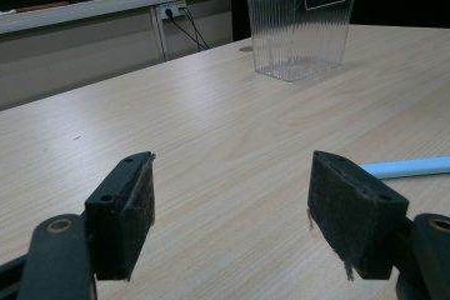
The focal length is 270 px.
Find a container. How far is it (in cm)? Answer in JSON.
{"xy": [299, 28], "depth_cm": 31.1}
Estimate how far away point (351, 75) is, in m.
0.344
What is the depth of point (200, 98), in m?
0.346
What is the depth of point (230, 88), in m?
0.361
